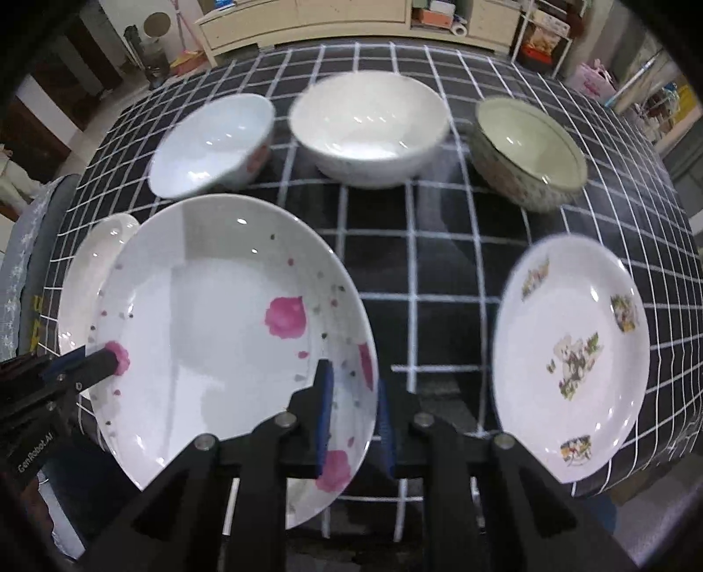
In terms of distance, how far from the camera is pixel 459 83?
9.10 inches

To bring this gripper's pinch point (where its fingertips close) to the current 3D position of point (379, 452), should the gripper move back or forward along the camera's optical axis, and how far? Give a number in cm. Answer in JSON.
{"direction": "forward", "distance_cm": 2.6}

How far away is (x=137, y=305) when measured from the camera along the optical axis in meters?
0.145

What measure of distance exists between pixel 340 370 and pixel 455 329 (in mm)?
86

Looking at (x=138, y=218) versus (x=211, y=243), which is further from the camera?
(x=138, y=218)

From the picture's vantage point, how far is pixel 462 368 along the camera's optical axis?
6.47 inches

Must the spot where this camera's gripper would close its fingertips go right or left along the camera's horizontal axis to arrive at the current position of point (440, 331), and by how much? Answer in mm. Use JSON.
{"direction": "right", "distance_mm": 56}

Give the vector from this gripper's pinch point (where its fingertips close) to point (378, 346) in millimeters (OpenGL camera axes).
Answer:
(15, 5, -42)

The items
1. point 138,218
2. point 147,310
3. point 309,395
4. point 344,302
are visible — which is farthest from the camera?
point 138,218

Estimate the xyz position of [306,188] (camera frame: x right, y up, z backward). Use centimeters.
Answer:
(-3.7, 8.7, -20.2)

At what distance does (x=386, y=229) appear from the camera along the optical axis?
190 millimetres

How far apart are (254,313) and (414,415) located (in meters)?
0.111

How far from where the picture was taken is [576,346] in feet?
0.494

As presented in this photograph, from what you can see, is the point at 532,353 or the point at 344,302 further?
the point at 532,353

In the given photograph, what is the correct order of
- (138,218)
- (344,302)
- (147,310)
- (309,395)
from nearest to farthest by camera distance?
(309,395) → (344,302) → (147,310) → (138,218)

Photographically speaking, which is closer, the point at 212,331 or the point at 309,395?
the point at 309,395

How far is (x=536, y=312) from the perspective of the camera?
15.6 cm

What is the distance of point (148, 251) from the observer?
0.137 meters

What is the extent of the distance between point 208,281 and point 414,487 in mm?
193

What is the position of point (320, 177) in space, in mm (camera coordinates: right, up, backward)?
(-27, 98, -204)

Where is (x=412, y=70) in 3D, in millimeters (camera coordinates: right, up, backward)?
(73, 282, -240)

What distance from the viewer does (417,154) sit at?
14.6 cm

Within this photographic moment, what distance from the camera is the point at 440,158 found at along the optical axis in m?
0.203

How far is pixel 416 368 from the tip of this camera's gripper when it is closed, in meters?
0.055

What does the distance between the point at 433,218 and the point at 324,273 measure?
106 millimetres

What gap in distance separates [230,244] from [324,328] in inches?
3.00

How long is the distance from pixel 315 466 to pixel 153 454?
14.7 cm
